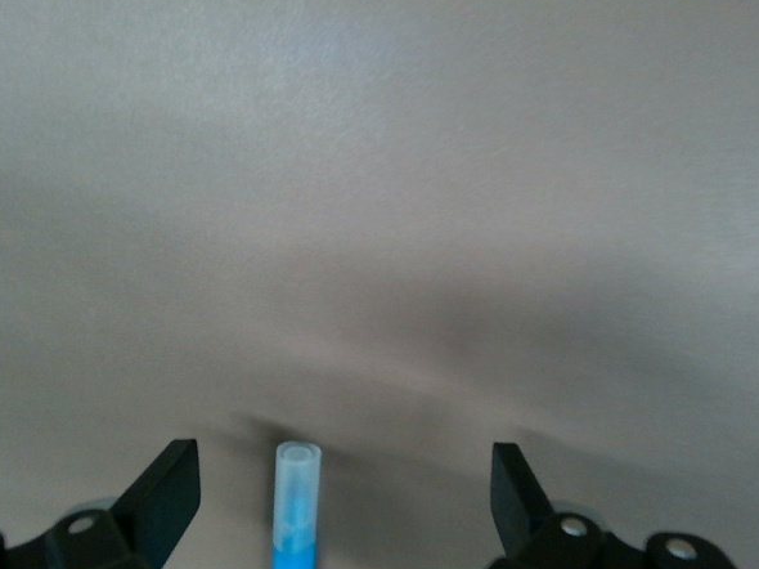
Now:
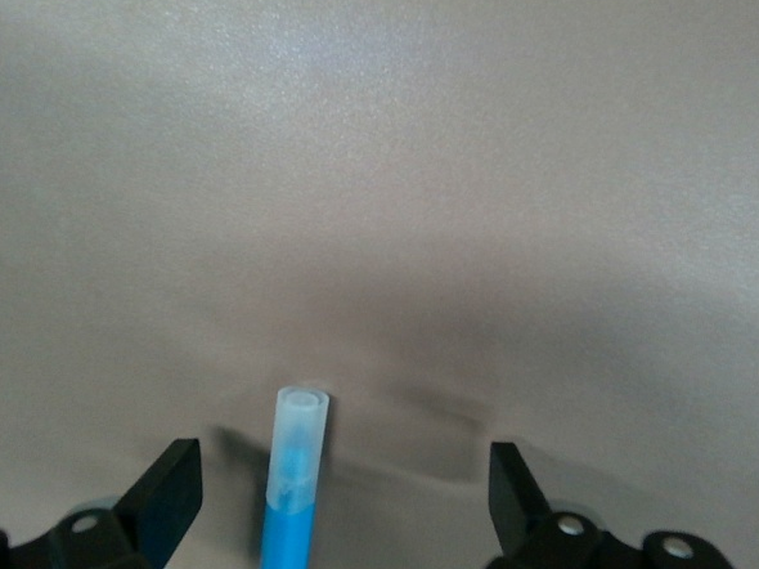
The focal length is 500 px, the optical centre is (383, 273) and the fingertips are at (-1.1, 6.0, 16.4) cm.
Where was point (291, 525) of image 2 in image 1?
[295, 561]
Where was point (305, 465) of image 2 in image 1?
[304, 511]
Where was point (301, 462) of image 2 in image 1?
[300, 509]
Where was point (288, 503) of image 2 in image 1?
[291, 545]
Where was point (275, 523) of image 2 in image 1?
[281, 559]
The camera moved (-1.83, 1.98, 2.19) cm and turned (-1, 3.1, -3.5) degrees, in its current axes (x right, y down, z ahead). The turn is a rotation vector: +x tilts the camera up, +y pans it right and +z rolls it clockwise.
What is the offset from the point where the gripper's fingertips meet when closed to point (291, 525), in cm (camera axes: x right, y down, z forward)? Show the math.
Same point in image 1: (295, 561)
Lens distortion: small
Corrected for the turn = (295, 561) rotated by (1, -3.1, 3.5) degrees = (251, 546)
Parallax in x = 251 - 291 = -40 px
Pixels from centre = 251 - 383 = -132 px
Depth = (focal length * move right - pixels from centre * move ahead) / parallax = (500 * (-1.83) - (-132) * 2.19) / (-40) = (-915 - (-289.08)) / (-40) = -625.92 / (-40) = 15.6 cm
Right of the camera = (x - centre x) * depth / focal length = (291 - 383) * 15.6 / 500 = -2.9 cm
Down from the camera = (y - centre y) * depth / focal length = (525 - 273) * 15.6 / 500 = 7.9 cm
Offset = (right, down, depth) - fingertips = (-2.9, 7.9, 15.6) - (-1.1, 6.0, 16.4) = (-1.8, 1.9, -0.8) cm
Between the fingers? no
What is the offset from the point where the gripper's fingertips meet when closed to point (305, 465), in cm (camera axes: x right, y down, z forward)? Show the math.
Same point in image 1: (304, 511)
Lens distortion: small
Corrected for the turn = (304, 511) rotated by (1, -3.1, 3.5) degrees = (263, 497)
Parallax in x = 263 - 305 = -42 px
Pixels from centre = 263 - 383 = -120 px
Depth = (focal length * move right - pixels from centre * move ahead) / parallax = (500 * (-1.83) - (-120) * 2.19) / (-42) = (-915 - (-262.8)) / (-42) = -652.2 / (-42) = 15.5 cm
Right of the camera = (x - centre x) * depth / focal length = (305 - 383) * 15.5 / 500 = -2.4 cm
Down from the camera = (y - centre y) * depth / focal length = (465 - 273) * 15.5 / 500 = 6.0 cm
Offset = (right, down, depth) - fingertips = (-2.4, 6.0, 15.5) - (-1.1, 6.0, 16.4) = (-1.3, 0.0, -0.9) cm
Between the fingers? yes
